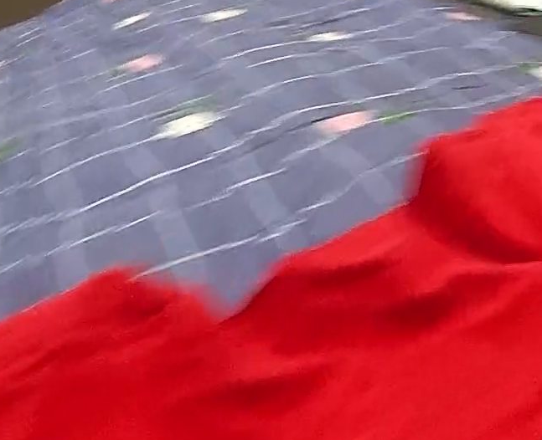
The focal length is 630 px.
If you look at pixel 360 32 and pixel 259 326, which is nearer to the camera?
pixel 259 326

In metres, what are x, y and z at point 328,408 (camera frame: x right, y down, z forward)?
(0.023, 0.075, 0.239)

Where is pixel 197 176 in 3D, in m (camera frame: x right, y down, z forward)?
(-0.054, -0.032, 0.456)

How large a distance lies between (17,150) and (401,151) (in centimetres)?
35.7

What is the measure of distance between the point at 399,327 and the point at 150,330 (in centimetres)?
10.9

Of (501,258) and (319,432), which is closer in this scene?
(319,432)

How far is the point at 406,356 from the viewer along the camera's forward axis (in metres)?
0.25

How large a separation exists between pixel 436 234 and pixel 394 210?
0.03m

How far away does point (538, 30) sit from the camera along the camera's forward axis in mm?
842

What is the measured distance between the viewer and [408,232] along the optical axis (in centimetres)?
30.9

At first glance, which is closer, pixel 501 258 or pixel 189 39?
pixel 501 258

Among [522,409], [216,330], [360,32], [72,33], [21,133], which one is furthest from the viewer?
[72,33]

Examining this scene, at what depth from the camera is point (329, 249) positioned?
308 millimetres

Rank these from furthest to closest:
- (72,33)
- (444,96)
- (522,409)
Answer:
(72,33) → (444,96) → (522,409)

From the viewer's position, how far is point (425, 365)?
247 mm

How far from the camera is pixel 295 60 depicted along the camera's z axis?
64.5cm

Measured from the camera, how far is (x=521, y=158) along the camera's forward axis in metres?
0.35

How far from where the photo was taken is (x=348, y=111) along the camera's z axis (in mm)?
503

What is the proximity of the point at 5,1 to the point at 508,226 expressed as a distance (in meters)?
1.78

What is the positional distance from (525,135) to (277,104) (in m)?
0.23

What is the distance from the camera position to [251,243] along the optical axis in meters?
0.38

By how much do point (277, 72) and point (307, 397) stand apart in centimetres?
43.4

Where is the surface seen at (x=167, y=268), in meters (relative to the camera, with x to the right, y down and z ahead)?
(-0.060, 0.027, 0.353)
